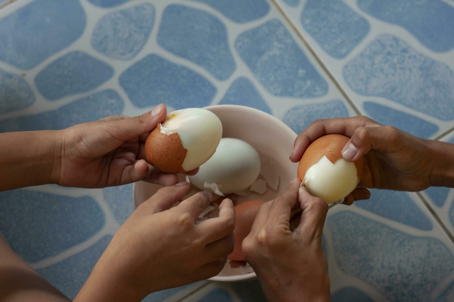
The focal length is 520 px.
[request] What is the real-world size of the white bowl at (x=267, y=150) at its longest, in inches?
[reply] 5.5in
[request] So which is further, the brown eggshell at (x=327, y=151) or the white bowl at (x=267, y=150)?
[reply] The white bowl
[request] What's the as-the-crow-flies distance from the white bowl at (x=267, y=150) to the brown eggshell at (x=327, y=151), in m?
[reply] 0.087m
